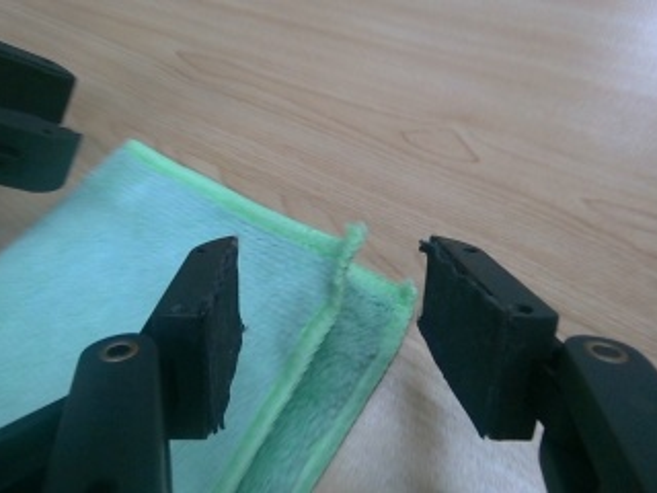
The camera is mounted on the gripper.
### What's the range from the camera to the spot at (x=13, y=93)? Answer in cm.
I'd say 15.8 cm.

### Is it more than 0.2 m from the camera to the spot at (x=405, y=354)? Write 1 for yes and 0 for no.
0

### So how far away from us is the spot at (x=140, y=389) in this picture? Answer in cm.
Roughly 5.7 cm from the viewpoint.

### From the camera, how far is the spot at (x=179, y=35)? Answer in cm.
It's 22.9 cm away.

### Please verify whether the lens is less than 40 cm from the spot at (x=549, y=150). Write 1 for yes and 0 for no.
1

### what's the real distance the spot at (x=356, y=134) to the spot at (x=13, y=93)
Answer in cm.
About 13.3 cm apart.

